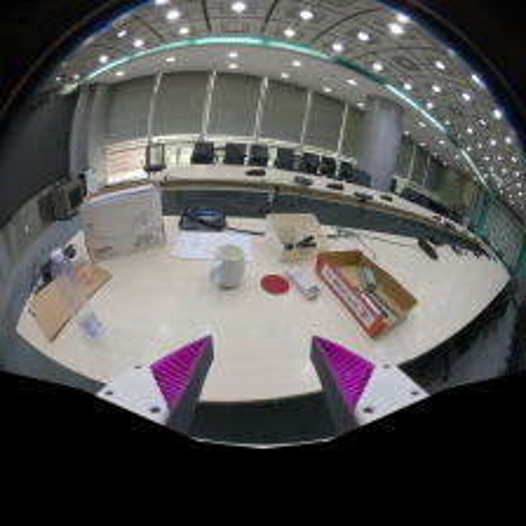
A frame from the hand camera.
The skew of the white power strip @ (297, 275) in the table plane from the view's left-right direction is 57 degrees.
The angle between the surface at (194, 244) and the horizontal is 1 degree.
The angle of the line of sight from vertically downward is 56 degrees.
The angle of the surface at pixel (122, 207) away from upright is 1 degree.
